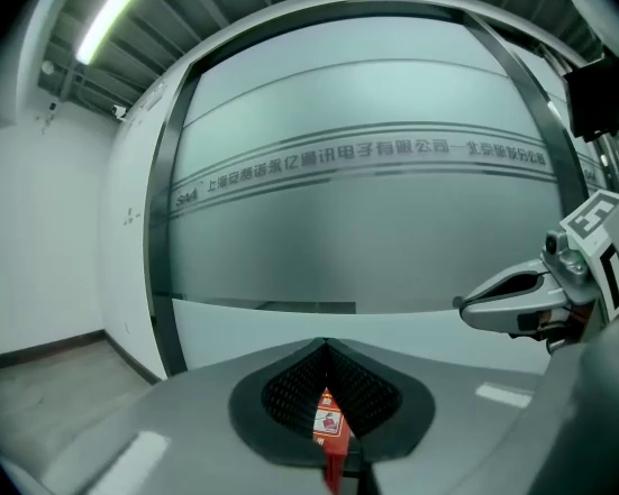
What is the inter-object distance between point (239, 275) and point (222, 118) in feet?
2.675

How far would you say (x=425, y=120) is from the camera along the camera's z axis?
0.439 m

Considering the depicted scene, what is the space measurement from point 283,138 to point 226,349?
0.951 metres

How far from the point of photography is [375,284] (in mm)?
492

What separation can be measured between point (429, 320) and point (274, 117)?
0.967m

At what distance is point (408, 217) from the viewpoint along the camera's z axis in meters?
0.463

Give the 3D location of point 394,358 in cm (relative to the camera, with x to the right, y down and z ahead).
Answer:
(3.9, 5.2, 6.4)

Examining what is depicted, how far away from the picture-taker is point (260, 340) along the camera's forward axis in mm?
620

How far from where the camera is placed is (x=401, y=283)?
1.530 feet

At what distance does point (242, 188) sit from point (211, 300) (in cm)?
51.6

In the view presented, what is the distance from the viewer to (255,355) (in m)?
0.078

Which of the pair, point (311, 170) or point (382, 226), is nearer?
point (382, 226)

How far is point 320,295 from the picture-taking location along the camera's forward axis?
547 millimetres

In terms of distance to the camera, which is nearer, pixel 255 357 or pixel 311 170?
pixel 255 357

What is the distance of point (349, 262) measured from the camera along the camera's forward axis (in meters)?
0.519

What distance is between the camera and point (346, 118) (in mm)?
527

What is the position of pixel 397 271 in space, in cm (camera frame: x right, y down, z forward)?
(26.6, 7.1, 47.2)

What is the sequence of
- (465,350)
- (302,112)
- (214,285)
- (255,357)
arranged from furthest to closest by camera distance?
(214,285)
(302,112)
(465,350)
(255,357)

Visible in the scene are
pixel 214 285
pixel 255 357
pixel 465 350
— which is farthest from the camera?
pixel 214 285

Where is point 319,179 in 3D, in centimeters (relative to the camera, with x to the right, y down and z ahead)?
(3.2, -23.3, 55.4)

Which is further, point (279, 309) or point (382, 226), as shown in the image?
point (279, 309)

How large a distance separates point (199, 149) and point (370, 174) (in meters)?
0.885

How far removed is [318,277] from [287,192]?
319 millimetres
